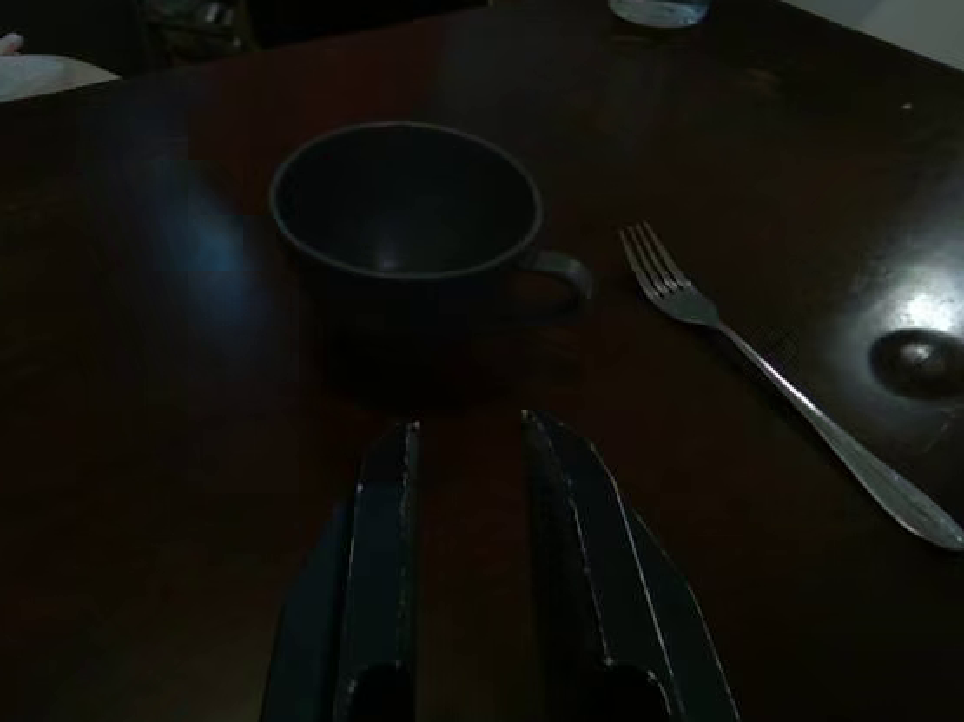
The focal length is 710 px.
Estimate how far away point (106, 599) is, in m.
0.206
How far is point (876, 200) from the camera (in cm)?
36.2
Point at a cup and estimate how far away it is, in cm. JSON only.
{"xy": [407, 223], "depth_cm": 29.2}
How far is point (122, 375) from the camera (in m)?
0.268
